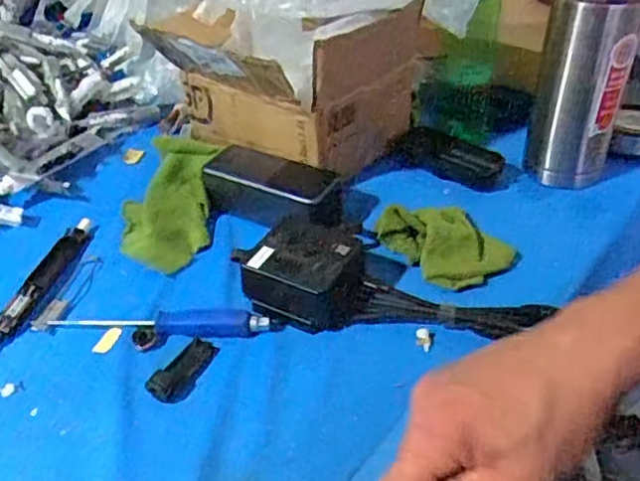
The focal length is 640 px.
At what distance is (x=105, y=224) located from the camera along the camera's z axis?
64.0 centimetres

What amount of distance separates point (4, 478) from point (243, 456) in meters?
0.157

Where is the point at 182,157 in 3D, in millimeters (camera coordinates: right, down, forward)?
(-141, -85, 658)

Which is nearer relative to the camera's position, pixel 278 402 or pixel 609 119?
pixel 278 402

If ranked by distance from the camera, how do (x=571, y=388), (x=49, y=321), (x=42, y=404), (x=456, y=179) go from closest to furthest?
(x=571, y=388) < (x=42, y=404) < (x=49, y=321) < (x=456, y=179)

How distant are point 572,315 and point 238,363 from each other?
256 millimetres

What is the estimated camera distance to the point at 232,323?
50.3 centimetres

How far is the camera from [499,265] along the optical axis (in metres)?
0.542

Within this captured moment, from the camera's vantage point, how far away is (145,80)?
820mm

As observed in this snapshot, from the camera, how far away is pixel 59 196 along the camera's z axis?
0.663 metres

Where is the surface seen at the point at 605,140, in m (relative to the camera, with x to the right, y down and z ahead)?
(0.269, -0.094, 0.607)

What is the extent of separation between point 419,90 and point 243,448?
39.9cm

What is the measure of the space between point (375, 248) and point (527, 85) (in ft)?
0.837

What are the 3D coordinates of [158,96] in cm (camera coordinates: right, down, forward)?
(-20.0, -17.8, 79.7)

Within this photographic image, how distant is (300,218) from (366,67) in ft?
0.522

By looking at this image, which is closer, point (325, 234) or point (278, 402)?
point (278, 402)

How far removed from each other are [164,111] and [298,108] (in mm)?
265

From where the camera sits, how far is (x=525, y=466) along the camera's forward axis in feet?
0.923

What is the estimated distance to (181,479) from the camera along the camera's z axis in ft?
1.365

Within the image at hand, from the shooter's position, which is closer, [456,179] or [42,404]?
[42,404]

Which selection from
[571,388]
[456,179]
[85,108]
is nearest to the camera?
[571,388]

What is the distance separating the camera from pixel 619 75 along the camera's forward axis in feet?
1.845

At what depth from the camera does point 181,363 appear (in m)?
0.481
